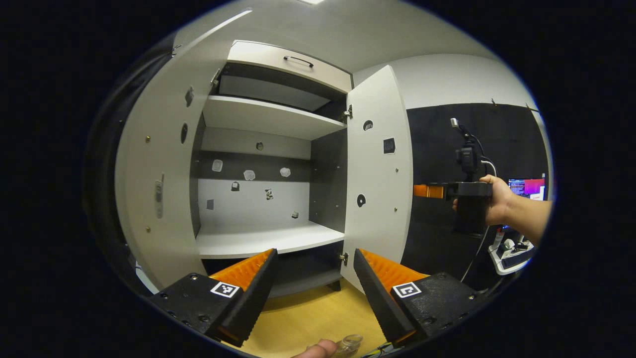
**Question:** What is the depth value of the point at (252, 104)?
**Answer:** Relative to the camera, the point at (252, 104) sits at a depth of 35.5 cm.

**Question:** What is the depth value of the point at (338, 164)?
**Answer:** Relative to the camera, the point at (338, 164) sits at a depth of 56.6 cm.

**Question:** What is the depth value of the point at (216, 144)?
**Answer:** Relative to the camera, the point at (216, 144) sits at a depth of 49.6 cm.

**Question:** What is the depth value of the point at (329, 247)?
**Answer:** Relative to the camera, the point at (329, 247) sits at a depth of 58.0 cm.

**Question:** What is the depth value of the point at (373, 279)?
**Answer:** Relative to the camera, the point at (373, 279) sits at a depth of 8.6 cm.

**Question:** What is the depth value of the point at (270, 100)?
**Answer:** Relative to the camera, the point at (270, 100) sits at a depth of 59.9 cm.

